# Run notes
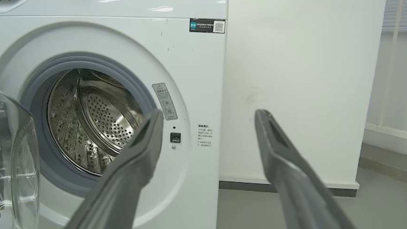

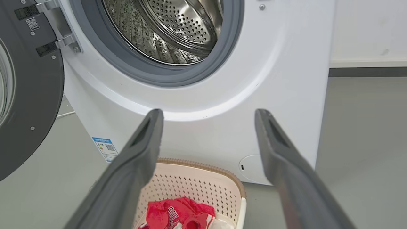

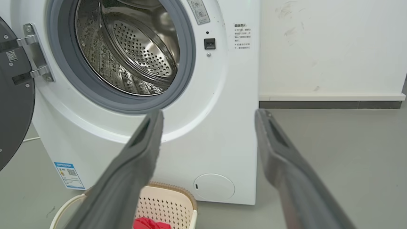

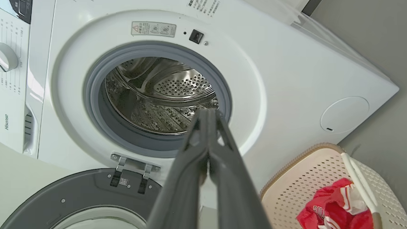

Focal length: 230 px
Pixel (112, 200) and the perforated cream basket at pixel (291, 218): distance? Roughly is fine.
Around 19 inches.
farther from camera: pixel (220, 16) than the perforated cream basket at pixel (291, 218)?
No.
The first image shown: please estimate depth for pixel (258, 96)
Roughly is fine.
Around 42 inches.
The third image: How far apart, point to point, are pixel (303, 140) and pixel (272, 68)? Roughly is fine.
Around 13 inches.
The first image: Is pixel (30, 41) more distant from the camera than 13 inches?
Yes.
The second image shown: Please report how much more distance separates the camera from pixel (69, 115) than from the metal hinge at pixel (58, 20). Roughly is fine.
Around 26 inches.
